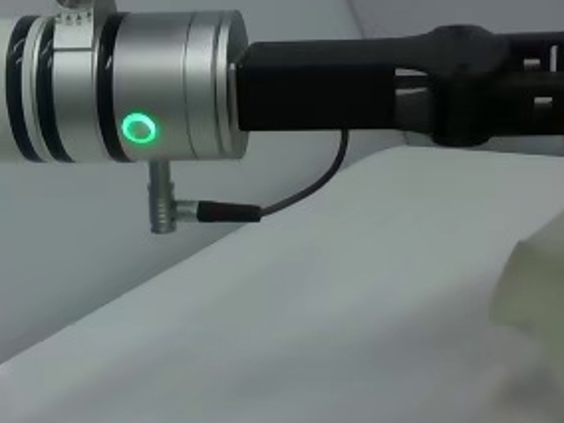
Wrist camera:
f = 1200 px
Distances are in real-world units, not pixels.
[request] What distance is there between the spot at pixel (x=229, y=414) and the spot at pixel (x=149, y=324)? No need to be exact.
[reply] 7 in
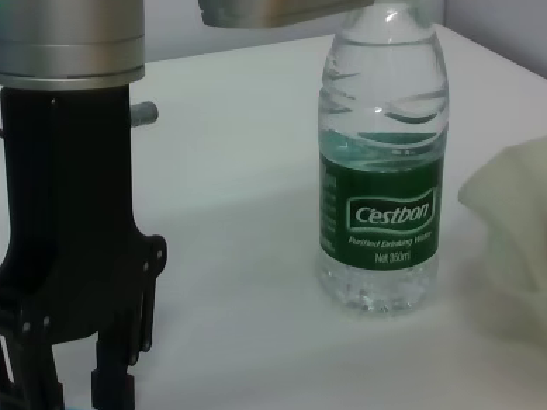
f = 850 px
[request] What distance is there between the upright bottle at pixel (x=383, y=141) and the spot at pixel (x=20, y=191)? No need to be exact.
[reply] 7 in
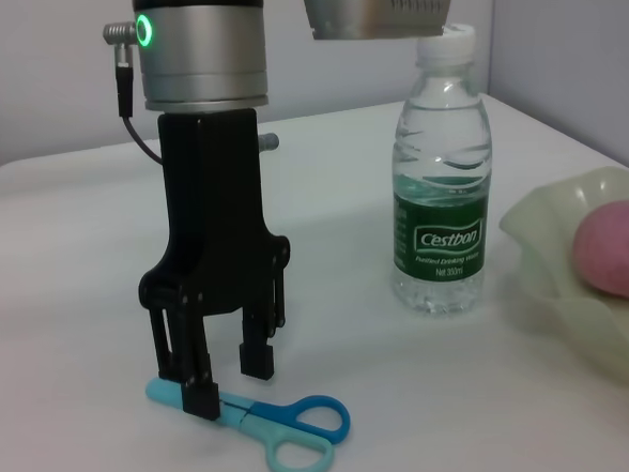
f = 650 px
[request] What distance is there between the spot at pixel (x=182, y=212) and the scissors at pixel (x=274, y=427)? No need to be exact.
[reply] 5 in
